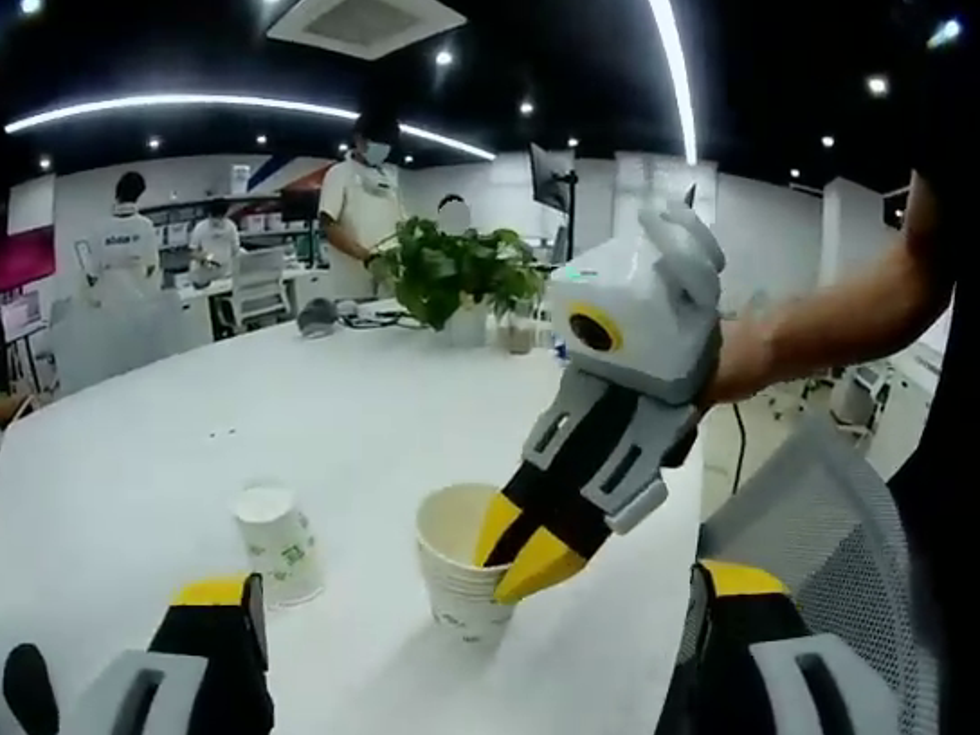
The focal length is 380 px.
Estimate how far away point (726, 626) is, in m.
0.06
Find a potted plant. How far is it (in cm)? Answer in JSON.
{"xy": [447, 278], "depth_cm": 77.4}
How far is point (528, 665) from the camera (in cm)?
21.9
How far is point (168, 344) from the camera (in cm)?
81.1
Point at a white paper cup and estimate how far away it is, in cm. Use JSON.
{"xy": [451, 514], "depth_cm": 23.1}
